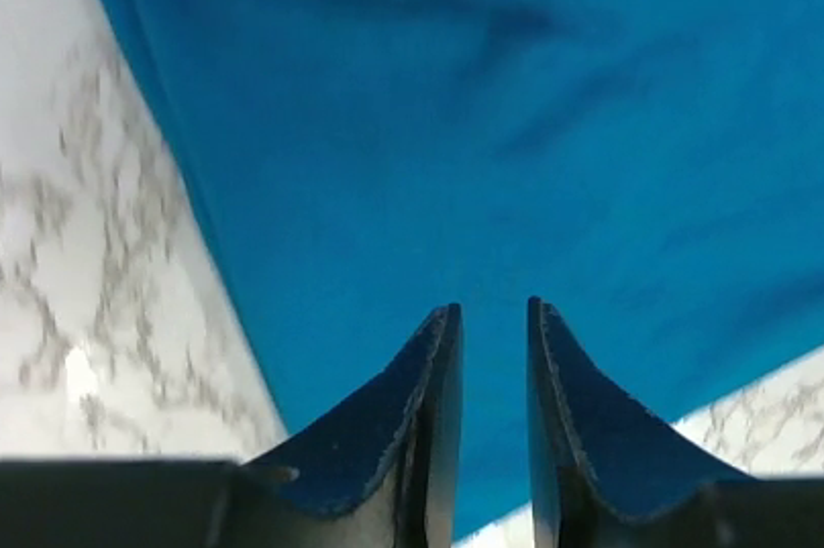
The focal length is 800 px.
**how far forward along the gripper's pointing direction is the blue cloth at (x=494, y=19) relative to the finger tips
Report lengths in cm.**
7.4

